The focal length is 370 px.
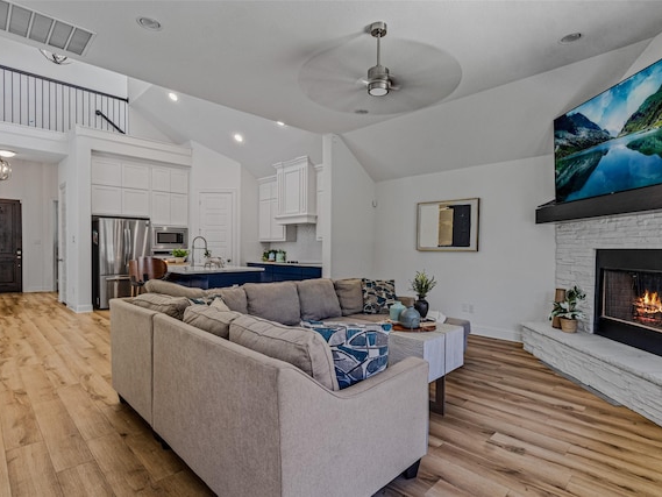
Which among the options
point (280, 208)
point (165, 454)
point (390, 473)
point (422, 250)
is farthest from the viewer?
point (280, 208)

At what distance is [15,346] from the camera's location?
13.7ft

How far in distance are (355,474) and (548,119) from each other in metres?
3.97

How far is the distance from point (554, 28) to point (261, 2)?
6.94 ft

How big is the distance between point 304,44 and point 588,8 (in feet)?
6.57

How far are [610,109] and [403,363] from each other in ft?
9.50

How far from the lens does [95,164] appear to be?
262 inches

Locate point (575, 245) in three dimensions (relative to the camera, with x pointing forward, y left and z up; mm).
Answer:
(3889, -2623, 37)

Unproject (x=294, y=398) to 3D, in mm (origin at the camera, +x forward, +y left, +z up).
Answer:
(1272, 124, -519)

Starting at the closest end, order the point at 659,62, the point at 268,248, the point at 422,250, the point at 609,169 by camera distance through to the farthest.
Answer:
the point at 659,62, the point at 609,169, the point at 422,250, the point at 268,248

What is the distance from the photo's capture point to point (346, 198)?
222 inches

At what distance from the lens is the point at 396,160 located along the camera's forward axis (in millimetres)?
5419

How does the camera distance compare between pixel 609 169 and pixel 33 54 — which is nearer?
pixel 609 169

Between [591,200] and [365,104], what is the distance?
7.39 feet

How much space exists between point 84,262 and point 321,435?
6551mm

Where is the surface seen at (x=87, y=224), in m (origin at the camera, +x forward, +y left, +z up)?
(6.40, 4.17, 0.42)

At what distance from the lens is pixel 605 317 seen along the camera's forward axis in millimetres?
3504

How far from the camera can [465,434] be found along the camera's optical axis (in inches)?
91.3

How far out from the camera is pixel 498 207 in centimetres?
471

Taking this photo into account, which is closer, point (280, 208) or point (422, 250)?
point (422, 250)

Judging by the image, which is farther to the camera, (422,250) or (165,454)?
(422,250)

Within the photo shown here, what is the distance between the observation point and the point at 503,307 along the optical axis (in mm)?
4670

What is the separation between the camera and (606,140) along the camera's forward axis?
10.1 ft
